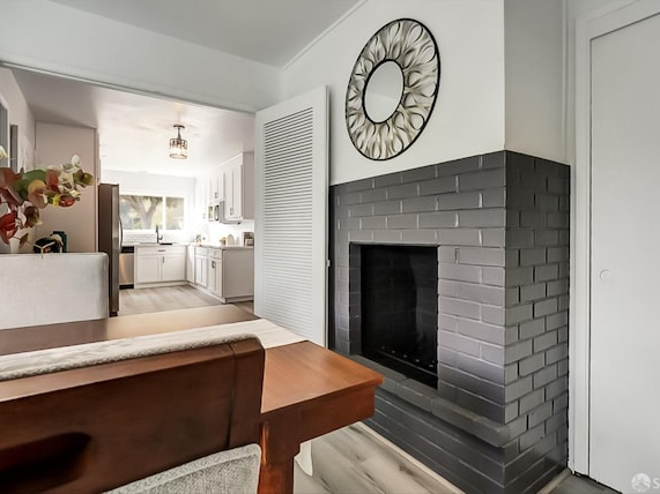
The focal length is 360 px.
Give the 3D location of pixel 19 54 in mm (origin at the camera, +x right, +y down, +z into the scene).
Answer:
(-1739, -1079, 2056)

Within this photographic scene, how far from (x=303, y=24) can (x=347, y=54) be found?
0.39 meters

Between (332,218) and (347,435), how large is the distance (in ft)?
4.26

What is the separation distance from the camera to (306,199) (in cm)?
246

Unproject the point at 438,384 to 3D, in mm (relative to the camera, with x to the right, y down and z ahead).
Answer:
(504, 639, 1643)

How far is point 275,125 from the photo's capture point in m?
2.71

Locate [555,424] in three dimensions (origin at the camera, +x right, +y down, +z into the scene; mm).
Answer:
(1030, 810, 1605)

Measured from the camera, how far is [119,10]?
2.22 m

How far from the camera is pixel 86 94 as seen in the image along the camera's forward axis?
10.7ft

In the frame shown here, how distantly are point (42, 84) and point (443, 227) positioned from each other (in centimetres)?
354

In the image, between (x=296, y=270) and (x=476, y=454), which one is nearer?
(x=476, y=454)

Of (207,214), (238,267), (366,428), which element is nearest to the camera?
(366,428)

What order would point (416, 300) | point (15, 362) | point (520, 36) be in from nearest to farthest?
point (15, 362), point (520, 36), point (416, 300)

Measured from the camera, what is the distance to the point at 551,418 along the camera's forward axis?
5.20 feet

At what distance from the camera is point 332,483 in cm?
157

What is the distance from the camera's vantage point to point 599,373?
155cm

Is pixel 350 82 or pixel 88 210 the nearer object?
pixel 350 82

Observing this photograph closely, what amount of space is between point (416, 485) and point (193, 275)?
6.17 m

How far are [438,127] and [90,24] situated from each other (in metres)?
2.23

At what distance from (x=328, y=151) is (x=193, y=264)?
5.33 metres

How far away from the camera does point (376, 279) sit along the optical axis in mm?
2315

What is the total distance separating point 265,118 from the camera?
2791 mm
